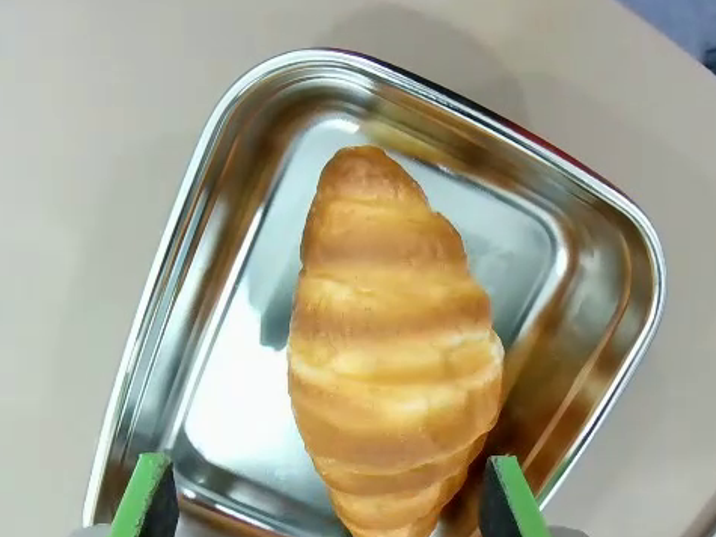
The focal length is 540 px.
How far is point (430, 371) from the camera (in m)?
0.15
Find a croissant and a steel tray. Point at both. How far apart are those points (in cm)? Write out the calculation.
Croissant: pixel (392, 347), depth ≈ 14.6 cm
Steel tray: pixel (210, 210), depth ≈ 14.3 cm
Offset across the image ≈ 6.2 cm
Depth offset = 14.6 - 14.3 = 0.3 cm
Distance = √(offset across the image² + depth offset²) = √(6.2² + 0.3²) = 6.2 cm
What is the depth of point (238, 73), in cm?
16.8
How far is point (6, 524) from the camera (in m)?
0.24
